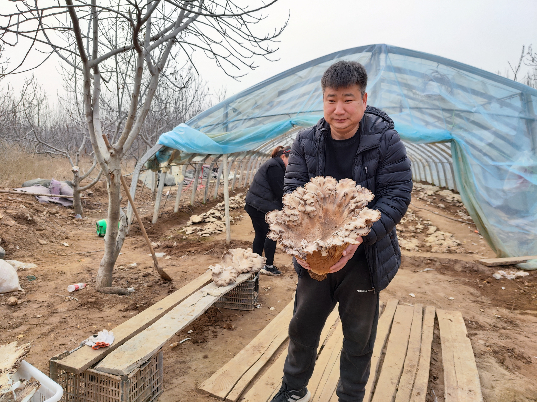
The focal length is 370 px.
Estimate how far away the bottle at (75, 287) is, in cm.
375.5
